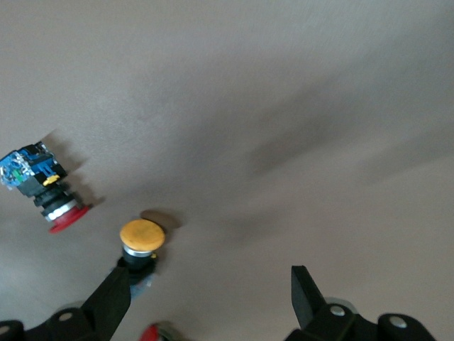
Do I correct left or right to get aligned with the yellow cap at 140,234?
My answer: left.
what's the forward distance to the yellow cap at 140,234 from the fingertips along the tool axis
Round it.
The yellow cap at 140,234 is 0.08 meters ahead.
